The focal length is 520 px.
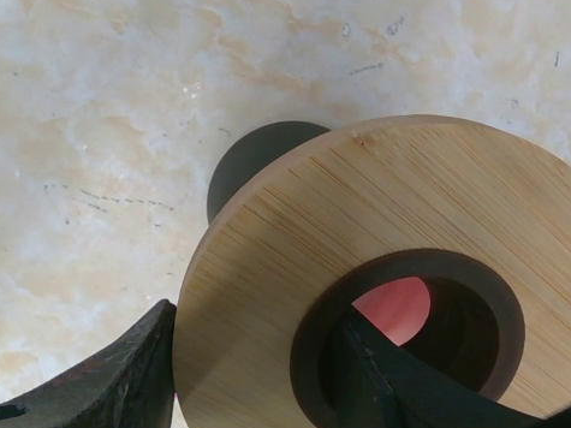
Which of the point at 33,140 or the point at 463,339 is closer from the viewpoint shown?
the point at 463,339

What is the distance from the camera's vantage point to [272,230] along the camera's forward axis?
0.378ft

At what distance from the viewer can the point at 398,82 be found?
0.916 ft

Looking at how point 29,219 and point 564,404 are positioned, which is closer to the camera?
point 564,404

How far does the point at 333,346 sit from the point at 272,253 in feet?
0.101

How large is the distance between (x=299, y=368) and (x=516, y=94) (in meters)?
0.226

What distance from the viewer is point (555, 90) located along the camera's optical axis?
0.949 ft

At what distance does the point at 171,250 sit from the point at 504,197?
0.674 feet

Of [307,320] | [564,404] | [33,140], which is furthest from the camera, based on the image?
[33,140]

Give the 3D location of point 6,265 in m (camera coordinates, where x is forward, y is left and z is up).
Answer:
(0.282, 0.155, -0.028)

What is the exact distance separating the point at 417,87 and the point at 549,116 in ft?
0.257

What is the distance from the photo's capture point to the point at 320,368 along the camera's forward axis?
130mm

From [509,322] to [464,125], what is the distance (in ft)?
0.173

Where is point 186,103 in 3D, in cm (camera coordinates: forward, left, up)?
(27.1, 5.1, 5.7)

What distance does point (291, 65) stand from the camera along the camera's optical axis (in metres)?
0.272

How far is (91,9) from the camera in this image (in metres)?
0.255

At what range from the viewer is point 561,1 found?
0.278 metres

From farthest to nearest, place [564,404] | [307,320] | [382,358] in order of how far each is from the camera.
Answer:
[564,404]
[307,320]
[382,358]

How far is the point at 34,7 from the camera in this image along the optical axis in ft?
0.828

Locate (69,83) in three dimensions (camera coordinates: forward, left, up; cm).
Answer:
(26.2, 10.9, 6.6)

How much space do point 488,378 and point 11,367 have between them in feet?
0.895

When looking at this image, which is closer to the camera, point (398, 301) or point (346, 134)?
point (346, 134)

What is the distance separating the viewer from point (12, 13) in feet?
0.827
